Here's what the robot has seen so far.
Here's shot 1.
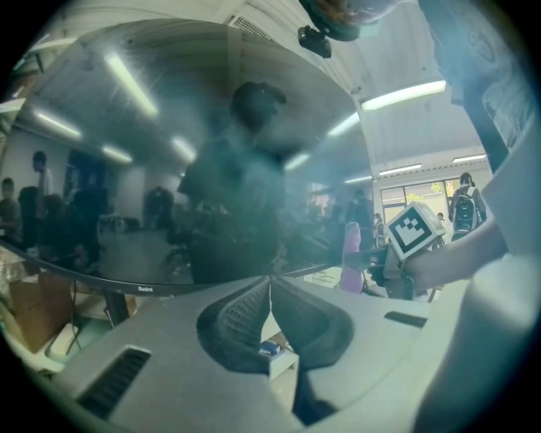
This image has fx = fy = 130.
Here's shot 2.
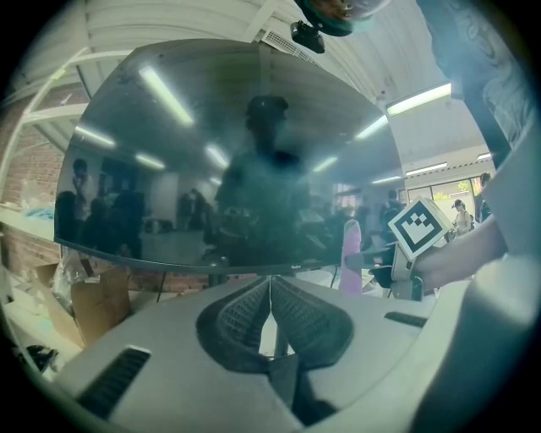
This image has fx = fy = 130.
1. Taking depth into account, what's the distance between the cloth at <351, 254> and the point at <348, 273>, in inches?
About 1.7 in, straight-line.
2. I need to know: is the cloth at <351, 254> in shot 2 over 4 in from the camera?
yes
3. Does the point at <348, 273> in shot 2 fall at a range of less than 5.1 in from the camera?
no
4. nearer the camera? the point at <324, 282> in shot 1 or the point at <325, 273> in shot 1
Looks like the point at <324, 282> in shot 1.
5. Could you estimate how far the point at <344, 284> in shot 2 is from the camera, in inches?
Estimated at 9.5 in.
